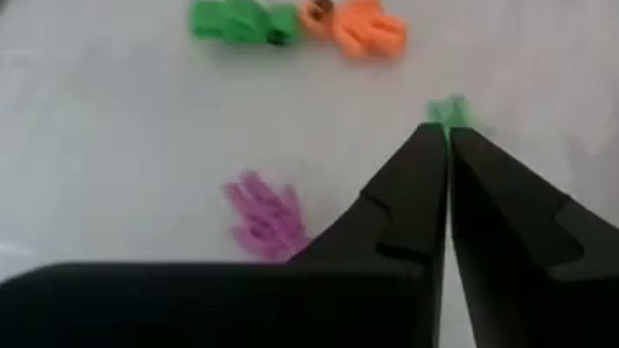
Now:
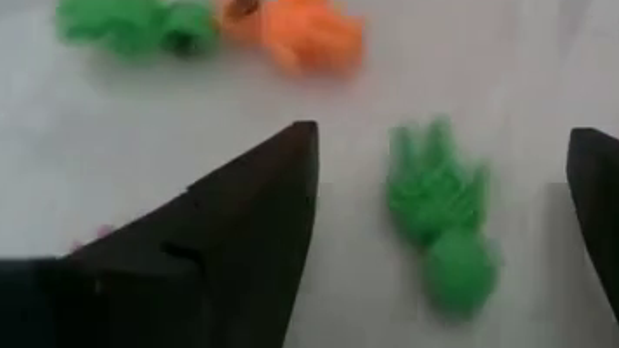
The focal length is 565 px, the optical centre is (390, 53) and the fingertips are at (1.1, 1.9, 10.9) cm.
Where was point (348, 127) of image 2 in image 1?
[398, 99]
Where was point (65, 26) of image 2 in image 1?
[193, 25]
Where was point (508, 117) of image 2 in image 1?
[515, 91]
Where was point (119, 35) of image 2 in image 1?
[234, 32]
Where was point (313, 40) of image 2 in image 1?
[373, 36]
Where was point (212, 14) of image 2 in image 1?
[298, 14]
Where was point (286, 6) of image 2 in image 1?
[352, 10]
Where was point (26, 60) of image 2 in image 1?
[160, 46]
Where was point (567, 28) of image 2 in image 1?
[561, 19]
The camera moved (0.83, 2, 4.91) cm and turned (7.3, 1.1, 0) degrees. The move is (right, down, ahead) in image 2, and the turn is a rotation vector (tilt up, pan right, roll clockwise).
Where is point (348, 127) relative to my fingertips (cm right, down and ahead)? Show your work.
Same point in image 1: (398, 99)
Lens distortion: small
Without the rotation = (398, 99) rotated by (-7.3, -1.1, 0) degrees = (387, 173)
Parallax in y = 173 - 127 = 46 px
Pixels from centre = 173 - 53 = 120 px
Depth = (focal length × move down - pixels from centre × move ahead) / parallax = (565 × 2 - 120 × 4.91) / 46 = (1130 - 589.2) / 46 = 540.8 / 46 = 11.8 cm
Right of the camera = (x - centre x) × depth / focal length = (348 - 390) × 11.8 / 565 = -0.9 cm
Down from the camera = (y - centre y) × depth / focal length = (127 - 53) × 11.8 / 565 = 1.5 cm
From the fingertips = (right, down, depth) - fingertips = (-0.9, 1.5, 11.8) - (1.1, 1.9, 10.9) = (-2.0, -0.4, 0.9) cm
Between the fingers? maybe
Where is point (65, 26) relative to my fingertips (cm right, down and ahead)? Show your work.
Same point in image 1: (193, 25)
Lens distortion: small
Without the rotation = (193, 25) rotated by (-7.3, -1.1, 0) degrees = (180, 97)
Parallax in x = 180 - 65 = 115 px
Pixels from centre = 180 - 390 = -210 px
Depth = (focal length × move right - pixels from centre × move ahead) / parallax = (565 × 0.83 - (-210) × 4.91) / 115 = (468.95 - (-1031.1)) / 115 = 1500.05 / 115 = 13.0 cm
Right of the camera = (x - centre x) × depth / focal length = (65 - 390) × 13.0 / 565 = -7.5 cm
Down from the camera = (y - centre y) × depth / focal length = (26 - 53) × 13.0 / 565 = -0.6 cm
From the fingertips = (right, down, depth) - fingertips = (-7.5, -0.6, 13.0) - (1.1, 1.9, 10.9) = (-8.6, -2.5, 2.1) cm
Between the fingers? no
